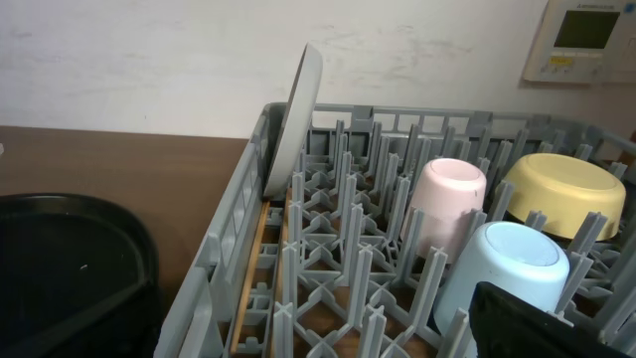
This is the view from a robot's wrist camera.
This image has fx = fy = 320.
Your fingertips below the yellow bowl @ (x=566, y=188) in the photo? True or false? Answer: True.
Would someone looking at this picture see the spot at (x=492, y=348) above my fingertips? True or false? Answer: False.
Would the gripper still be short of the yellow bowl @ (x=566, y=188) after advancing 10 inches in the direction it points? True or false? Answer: False
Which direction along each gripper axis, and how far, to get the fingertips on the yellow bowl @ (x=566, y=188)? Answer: Move 24.6 centimetres right, 6.8 centimetres down and 21.1 centimetres forward.
